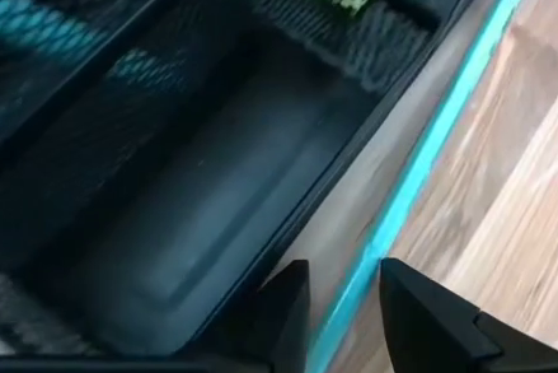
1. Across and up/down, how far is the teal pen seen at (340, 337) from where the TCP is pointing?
Left by 0.003 metres, down by 0.012 metres.
